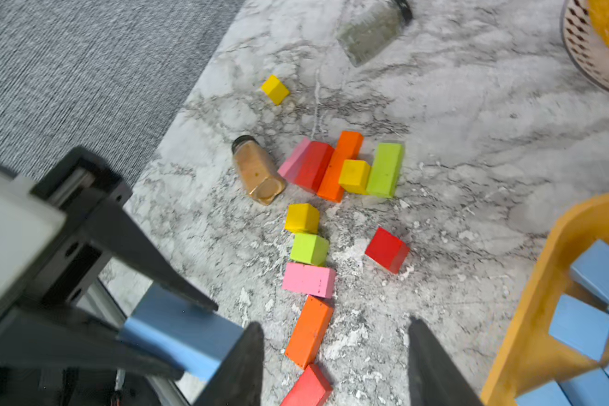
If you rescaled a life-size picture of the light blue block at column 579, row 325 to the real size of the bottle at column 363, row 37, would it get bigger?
yes
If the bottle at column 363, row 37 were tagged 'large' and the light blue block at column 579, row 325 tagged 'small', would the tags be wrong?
no
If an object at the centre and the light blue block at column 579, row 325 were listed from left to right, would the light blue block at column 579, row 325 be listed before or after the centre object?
after
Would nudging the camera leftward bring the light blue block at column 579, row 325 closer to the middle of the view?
no
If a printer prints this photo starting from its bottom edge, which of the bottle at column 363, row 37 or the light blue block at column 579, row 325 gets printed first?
the light blue block
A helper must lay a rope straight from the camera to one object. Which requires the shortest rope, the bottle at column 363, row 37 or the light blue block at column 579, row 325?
the light blue block
